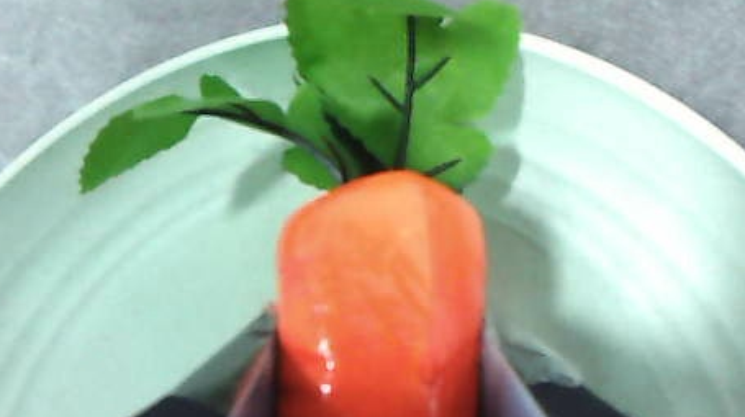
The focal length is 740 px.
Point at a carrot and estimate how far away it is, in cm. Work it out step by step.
Position in the image: (383, 257)
Edge pixels: (279, 375), (477, 377)
Span in pixels = sqrt((477 - 279)**2 + (377 - 375)**2) = 198 px
Actual span ~ 3.0 cm
Distance = focal length * actual span / span in pixels = 740 * 3.0 / 198 = 11.2 cm
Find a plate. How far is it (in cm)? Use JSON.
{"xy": [652, 254], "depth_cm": 14.2}
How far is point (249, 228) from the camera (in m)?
0.178
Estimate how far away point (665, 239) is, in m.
0.140
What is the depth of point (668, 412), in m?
0.137
